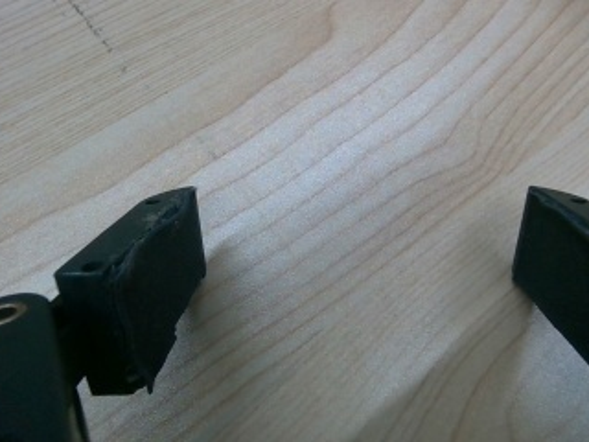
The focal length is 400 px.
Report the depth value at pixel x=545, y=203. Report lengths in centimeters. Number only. 8
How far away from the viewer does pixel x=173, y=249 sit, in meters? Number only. 0.08
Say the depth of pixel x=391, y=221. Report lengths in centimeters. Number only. 10
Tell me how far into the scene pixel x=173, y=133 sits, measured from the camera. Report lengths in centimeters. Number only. 12
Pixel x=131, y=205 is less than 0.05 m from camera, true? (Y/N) N
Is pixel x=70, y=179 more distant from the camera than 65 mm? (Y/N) Y
